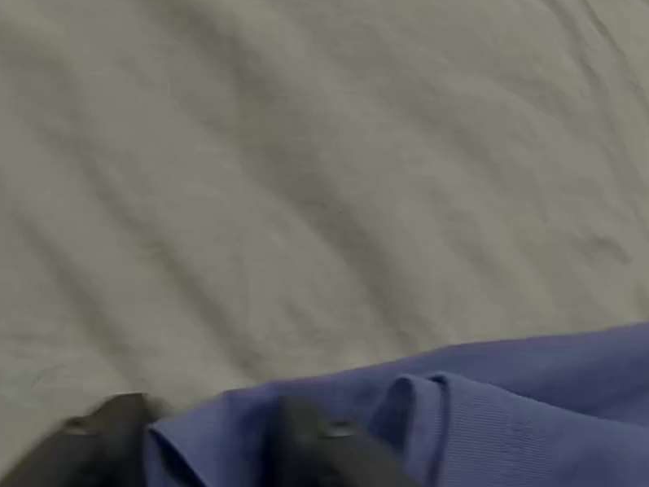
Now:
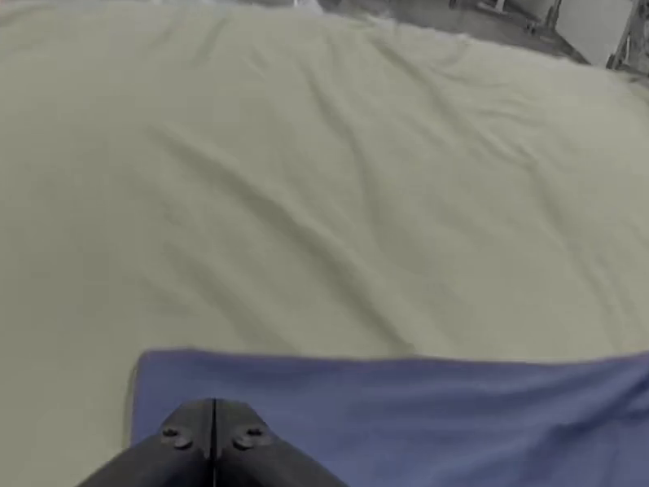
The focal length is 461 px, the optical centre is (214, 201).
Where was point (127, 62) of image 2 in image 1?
out of view
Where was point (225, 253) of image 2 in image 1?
out of view
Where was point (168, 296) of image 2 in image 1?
out of view
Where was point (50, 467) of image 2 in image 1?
out of view
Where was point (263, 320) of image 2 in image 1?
out of view
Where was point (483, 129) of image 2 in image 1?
out of view
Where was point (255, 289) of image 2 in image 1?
out of view
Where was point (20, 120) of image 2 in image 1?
out of view
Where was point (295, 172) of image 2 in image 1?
out of view
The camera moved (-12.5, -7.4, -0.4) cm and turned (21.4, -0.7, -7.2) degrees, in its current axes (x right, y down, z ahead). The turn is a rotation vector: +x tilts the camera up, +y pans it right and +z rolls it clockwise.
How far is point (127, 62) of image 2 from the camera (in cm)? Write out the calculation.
Same point in image 1: out of view, so can't triangulate
Depth by eye ≈ 47.6 cm
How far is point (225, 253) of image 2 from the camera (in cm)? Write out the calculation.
Same point in image 1: out of view, so can't triangulate
Depth by eye ≈ 26.1 cm
